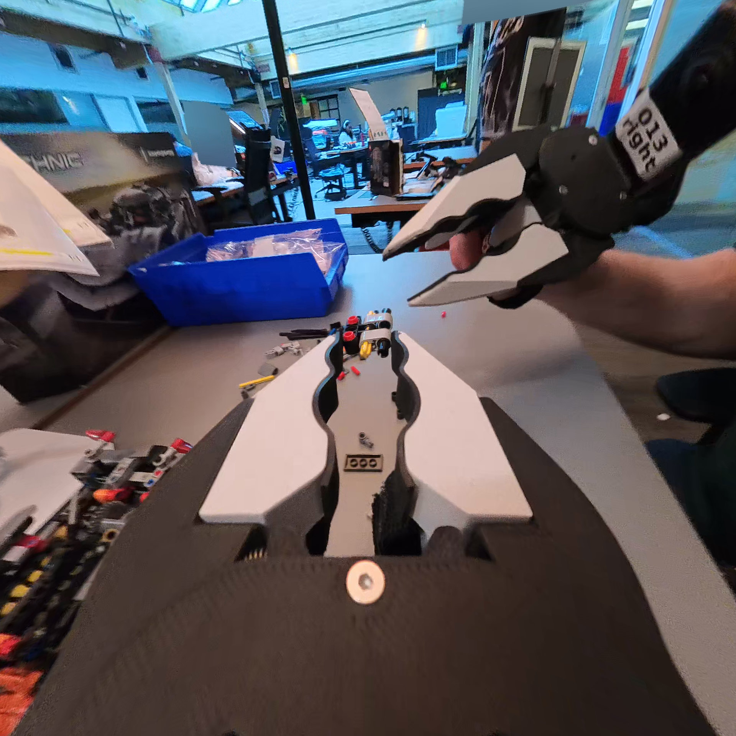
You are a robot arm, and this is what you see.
> depth from camera for the spot at 488,69
63.3 inches, roughly.
> Camera-to-spot at 376,381 range?
The spot at 376,381 sits about 13.5 inches away.
> How far is the spot at 488,69 to the spot at 250,437?
90.1 inches
